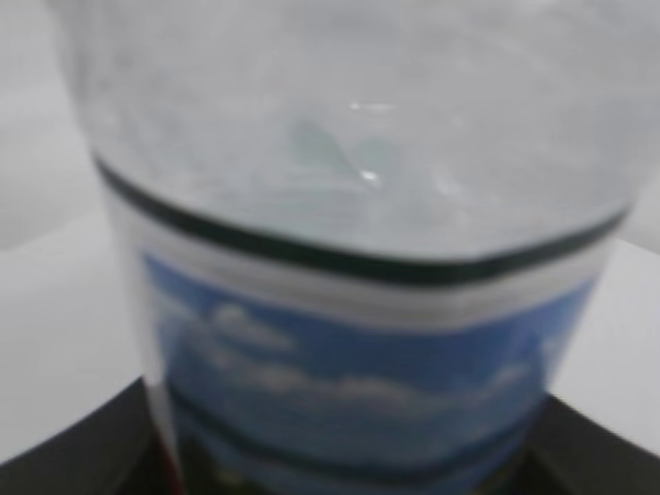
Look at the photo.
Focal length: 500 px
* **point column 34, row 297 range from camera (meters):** 0.273
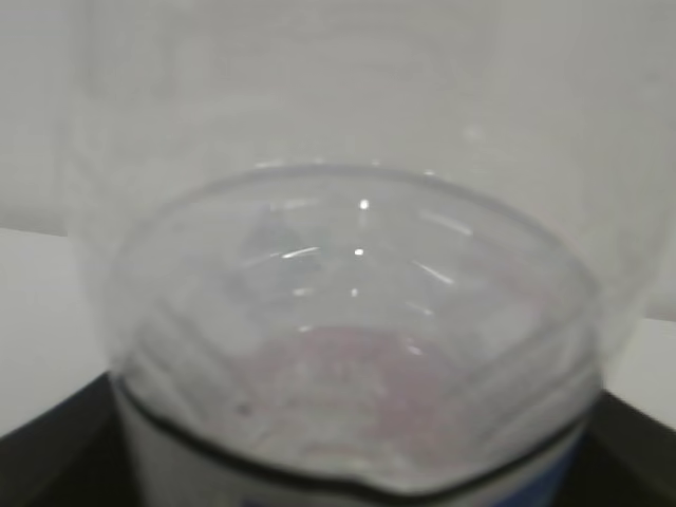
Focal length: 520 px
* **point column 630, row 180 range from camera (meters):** 0.256
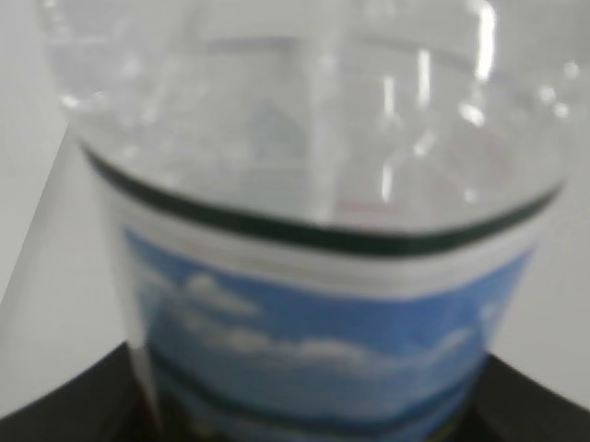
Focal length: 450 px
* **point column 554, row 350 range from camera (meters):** 0.326
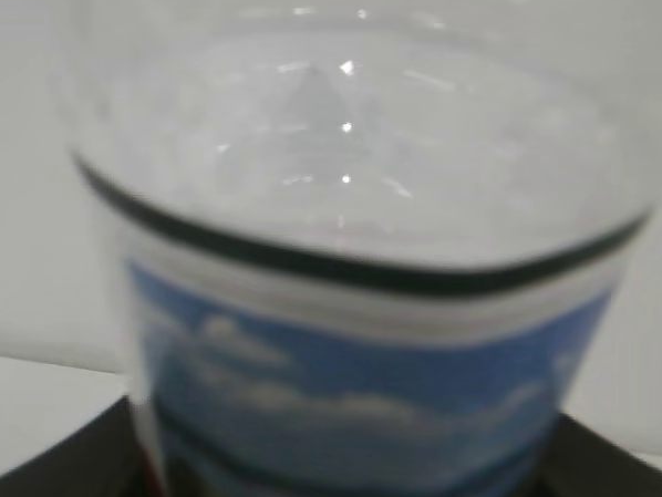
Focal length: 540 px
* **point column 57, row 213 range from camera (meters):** 0.327
